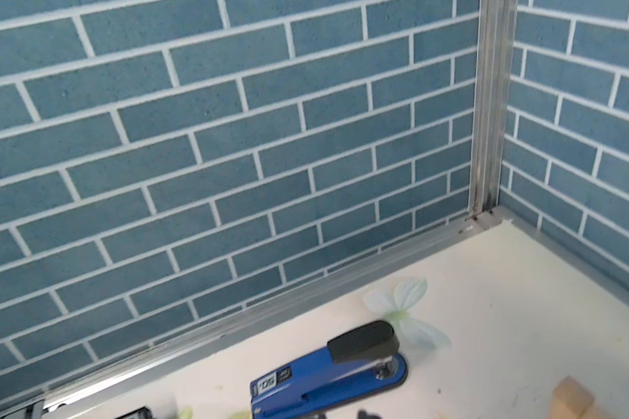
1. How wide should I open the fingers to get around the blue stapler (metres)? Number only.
0.055
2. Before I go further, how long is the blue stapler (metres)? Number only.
0.144
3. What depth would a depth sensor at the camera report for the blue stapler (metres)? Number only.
0.397
